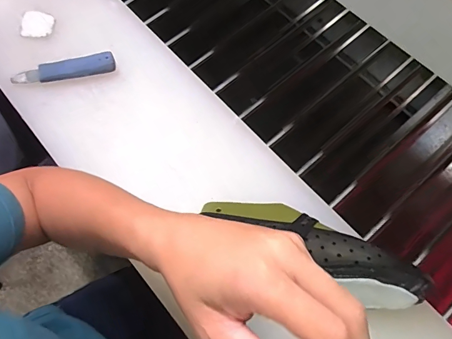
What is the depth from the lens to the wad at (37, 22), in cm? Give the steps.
Edge pixels: (20, 24), (55, 24)
Real span across the line of sight ≈ 5.7 cm
Apparent span = 55 - 20 = 35 px
Focal length ≈ 380 px
Distance = focal length * real span / apparent span = 380 * 5.7 / 35 = 61.9 cm
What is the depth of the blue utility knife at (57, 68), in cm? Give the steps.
Edge pixels: (11, 81), (115, 60)
Real span across the line of sight ≈ 16.3 cm
Apparent span = sqrt((115 - 11)^2 + (81 - 60)^2) = 106 px
Distance = focal length * real span / apparent span = 380 * 16.3 / 106 = 58.4 cm
